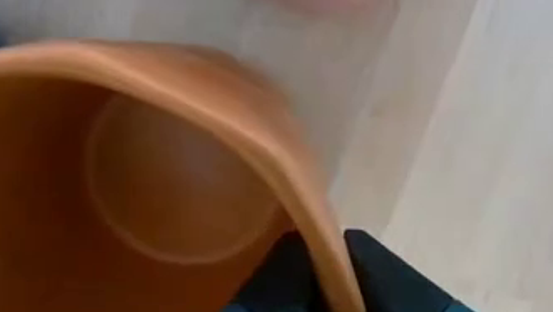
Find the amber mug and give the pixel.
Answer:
(49, 235)

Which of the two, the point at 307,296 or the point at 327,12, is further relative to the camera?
the point at 327,12

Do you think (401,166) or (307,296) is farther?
(401,166)

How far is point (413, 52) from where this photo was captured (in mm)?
306

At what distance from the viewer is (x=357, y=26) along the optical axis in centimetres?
30.8

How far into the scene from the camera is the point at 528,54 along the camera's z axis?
0.297 metres

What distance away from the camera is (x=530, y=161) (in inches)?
11.98

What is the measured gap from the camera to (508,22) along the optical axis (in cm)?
29.7

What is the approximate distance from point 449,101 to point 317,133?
0.252ft

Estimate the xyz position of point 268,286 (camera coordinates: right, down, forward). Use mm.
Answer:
(-1, 19, 79)

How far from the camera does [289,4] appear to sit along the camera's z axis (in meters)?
0.309

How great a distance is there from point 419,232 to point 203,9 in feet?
0.598

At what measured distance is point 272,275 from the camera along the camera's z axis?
0.271 feet

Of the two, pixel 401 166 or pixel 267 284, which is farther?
pixel 401 166

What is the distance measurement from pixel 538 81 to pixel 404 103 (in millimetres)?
73

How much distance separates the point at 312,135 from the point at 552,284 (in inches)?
6.38

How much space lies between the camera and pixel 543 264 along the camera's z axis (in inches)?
12.21

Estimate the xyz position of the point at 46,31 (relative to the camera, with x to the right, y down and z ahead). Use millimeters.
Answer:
(-143, -77, 334)
